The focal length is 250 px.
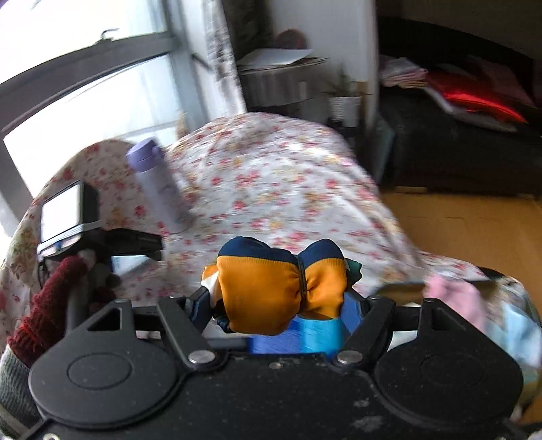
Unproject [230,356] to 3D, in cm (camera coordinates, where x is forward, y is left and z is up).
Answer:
(5.7, 1.2, -3.4)

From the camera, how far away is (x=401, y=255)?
15.56 inches

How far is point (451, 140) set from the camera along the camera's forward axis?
772 millimetres

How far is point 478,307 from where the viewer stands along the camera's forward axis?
0.217 meters

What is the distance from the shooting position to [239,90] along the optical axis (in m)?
0.817

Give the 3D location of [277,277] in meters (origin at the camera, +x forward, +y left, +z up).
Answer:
(0.117, 0.000, -0.026)

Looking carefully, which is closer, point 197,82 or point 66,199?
point 66,199

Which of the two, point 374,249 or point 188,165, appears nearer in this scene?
point 374,249

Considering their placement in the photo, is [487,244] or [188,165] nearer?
[188,165]

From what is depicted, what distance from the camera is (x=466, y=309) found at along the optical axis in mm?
224

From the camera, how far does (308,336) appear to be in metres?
0.223

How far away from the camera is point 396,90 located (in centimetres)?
102.3

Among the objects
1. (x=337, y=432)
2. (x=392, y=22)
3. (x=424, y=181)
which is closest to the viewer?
(x=337, y=432)

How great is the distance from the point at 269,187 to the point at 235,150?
0.179m

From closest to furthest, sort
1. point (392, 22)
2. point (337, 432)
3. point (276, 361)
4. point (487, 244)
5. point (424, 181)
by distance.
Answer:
point (337, 432) → point (276, 361) → point (487, 244) → point (424, 181) → point (392, 22)

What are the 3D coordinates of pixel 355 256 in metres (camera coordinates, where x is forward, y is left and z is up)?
(0.333, -0.106, -0.046)

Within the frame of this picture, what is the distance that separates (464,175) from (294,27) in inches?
39.30

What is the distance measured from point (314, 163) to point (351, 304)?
1.621 ft

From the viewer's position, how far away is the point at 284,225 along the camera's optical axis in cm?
42.6

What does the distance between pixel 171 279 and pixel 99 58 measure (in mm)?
756

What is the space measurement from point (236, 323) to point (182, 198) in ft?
1.247

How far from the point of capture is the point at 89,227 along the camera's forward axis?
196 mm

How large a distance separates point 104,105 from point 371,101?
132.1 centimetres
